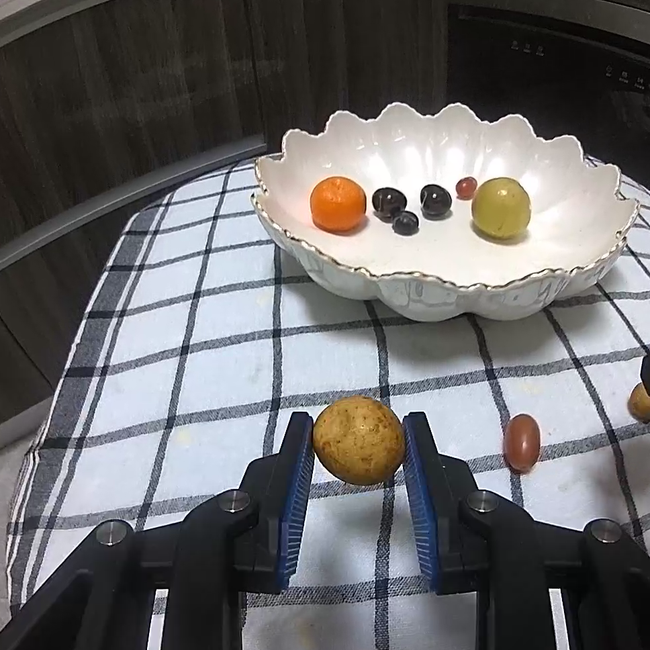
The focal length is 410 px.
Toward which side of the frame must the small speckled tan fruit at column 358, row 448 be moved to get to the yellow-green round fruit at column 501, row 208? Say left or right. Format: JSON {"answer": "right"}
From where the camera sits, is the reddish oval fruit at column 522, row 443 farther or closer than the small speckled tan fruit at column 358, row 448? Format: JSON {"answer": "farther"}
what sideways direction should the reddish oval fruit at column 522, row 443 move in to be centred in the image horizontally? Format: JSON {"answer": "left"}
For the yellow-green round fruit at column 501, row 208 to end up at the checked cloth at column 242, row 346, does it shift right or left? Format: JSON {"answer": "left"}
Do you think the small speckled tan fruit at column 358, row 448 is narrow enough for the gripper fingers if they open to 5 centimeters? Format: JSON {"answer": true}
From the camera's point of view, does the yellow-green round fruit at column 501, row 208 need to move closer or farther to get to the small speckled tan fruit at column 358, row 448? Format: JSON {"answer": "closer"}
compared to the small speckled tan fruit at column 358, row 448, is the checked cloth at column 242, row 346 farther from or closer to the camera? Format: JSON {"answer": "farther"}
